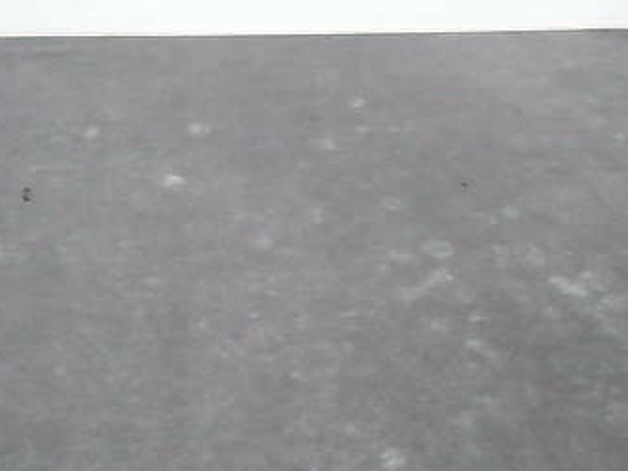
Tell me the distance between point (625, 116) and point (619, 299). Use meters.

0.234 metres.

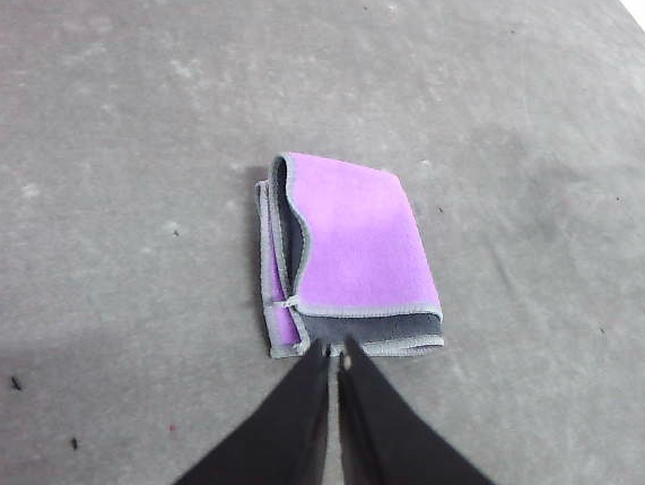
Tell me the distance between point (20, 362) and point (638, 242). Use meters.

0.543 metres.

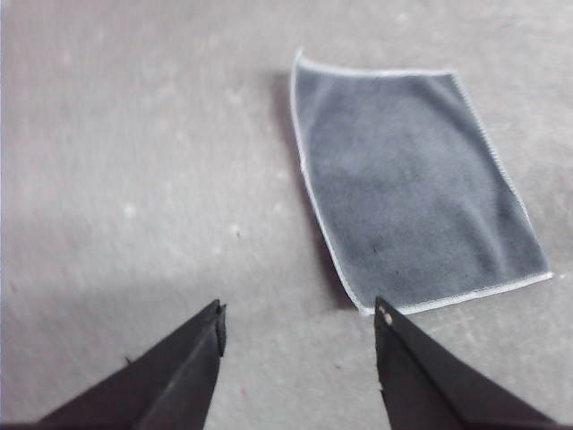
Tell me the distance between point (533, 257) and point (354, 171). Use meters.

0.194 metres.

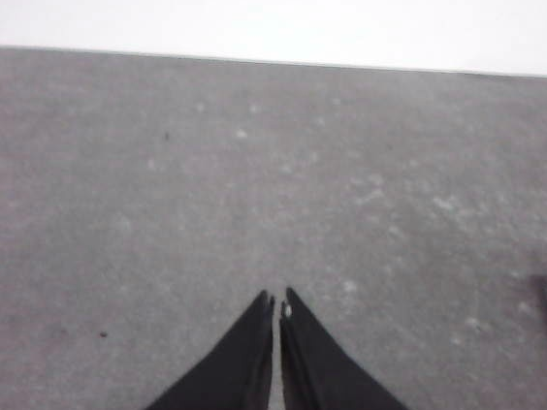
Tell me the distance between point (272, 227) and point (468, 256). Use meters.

0.149 metres.

